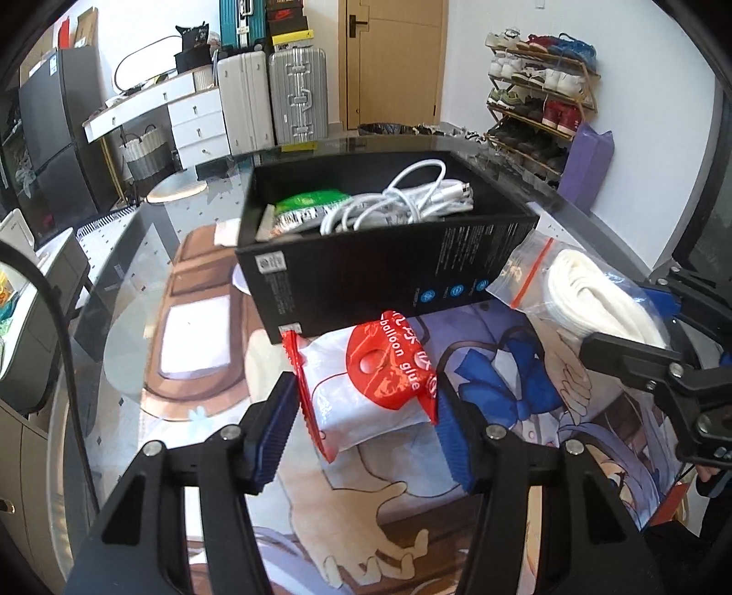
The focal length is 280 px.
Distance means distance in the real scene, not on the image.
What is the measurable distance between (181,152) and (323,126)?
0.946 metres

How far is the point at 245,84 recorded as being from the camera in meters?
1.156

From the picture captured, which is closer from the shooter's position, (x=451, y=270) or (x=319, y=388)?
(x=319, y=388)

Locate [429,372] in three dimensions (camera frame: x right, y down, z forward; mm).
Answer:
(25, 26, 104)

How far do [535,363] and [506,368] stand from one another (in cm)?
2.5

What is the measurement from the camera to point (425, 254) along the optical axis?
0.479 ft

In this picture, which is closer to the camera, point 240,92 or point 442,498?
point 442,498

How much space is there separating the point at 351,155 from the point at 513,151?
64.96 inches

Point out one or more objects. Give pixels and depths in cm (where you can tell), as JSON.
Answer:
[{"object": "counter", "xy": [137, 339], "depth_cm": 16.8}, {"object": "cables", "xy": [403, 206]}, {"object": "black box", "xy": [389, 256], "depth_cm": 14.1}]

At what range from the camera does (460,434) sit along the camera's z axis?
77 millimetres

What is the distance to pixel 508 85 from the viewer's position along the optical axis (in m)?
1.208

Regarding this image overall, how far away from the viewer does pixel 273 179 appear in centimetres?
19.7

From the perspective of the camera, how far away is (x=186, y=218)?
28.8 cm

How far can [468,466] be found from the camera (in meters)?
0.066

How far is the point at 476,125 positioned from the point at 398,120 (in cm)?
69.5

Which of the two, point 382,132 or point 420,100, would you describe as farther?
point 420,100

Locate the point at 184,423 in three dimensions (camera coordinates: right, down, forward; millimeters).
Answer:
(-105, 70, 129)

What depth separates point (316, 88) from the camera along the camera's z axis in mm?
1310
